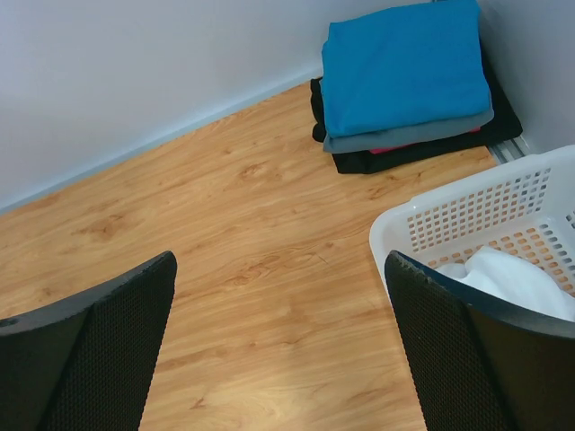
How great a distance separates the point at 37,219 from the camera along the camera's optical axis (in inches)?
30.09

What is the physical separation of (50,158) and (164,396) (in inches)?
21.67

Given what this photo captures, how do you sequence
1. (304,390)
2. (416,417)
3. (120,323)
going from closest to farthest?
(120,323) < (416,417) < (304,390)

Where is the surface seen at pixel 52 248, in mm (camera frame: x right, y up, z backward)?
(-478, -71, -713)

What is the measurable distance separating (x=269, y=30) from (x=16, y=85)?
43.8cm

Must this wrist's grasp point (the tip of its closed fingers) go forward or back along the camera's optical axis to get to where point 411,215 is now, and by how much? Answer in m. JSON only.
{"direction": "forward", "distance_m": 0.251}

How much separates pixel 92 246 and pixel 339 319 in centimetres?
50.2

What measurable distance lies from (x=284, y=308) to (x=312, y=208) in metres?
0.160

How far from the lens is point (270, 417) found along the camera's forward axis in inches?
17.80

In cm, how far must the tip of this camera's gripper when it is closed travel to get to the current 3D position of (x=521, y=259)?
34.3

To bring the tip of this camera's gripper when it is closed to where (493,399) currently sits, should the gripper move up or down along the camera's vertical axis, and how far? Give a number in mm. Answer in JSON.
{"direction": "down", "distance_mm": 20}

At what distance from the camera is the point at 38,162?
0.735 meters

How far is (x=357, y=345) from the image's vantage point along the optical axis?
0.454 metres

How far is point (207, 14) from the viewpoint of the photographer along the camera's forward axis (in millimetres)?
549

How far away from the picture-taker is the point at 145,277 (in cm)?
11.7

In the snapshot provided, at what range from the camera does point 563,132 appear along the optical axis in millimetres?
429

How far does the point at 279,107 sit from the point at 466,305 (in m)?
0.625

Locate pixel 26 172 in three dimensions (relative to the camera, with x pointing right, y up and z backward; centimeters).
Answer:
(-56.3, 9.0, -75.3)

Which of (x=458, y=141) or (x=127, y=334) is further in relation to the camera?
(x=458, y=141)

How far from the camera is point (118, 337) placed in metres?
0.098

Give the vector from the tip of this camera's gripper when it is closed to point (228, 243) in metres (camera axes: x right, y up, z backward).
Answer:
(-0.090, -0.029, -0.431)

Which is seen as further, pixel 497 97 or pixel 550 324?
pixel 497 97

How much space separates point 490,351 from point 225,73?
659 mm

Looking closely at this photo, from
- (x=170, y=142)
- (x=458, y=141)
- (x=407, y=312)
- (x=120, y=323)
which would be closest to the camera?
(x=120, y=323)

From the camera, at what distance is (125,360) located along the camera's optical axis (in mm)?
103

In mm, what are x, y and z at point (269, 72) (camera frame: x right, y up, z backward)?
(-28, 272, -665)

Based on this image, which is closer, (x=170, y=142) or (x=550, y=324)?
(x=550, y=324)
